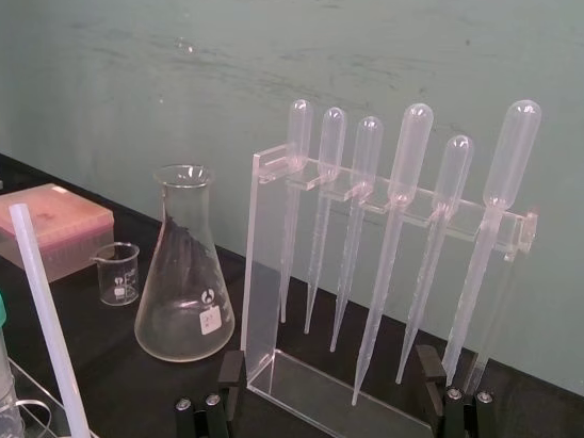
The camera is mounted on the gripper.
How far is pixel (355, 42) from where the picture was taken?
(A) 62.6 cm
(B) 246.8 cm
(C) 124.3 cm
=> (A) 62.6 cm
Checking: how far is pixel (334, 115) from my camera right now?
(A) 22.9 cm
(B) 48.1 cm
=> (A) 22.9 cm
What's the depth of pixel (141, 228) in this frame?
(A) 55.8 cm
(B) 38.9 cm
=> (A) 55.8 cm
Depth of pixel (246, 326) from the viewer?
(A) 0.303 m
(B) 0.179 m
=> (A) 0.303 m
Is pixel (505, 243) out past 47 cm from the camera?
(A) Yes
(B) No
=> (B) No
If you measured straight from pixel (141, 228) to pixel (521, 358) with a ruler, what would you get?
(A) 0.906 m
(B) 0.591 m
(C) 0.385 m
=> (B) 0.591 m
